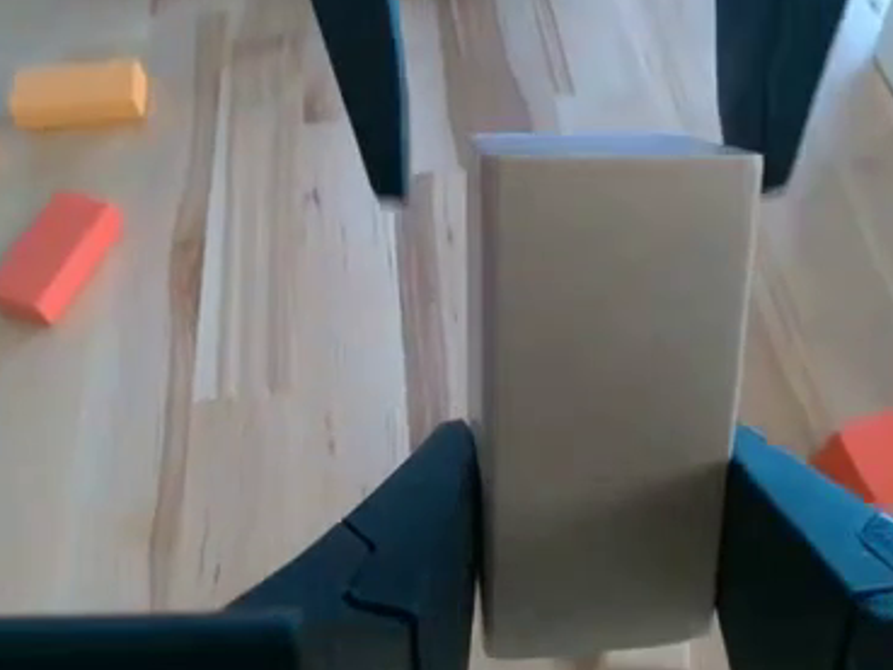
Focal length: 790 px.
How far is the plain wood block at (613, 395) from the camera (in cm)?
8.7
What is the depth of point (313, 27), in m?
0.45
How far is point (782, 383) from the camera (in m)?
0.33
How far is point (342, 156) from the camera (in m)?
0.39
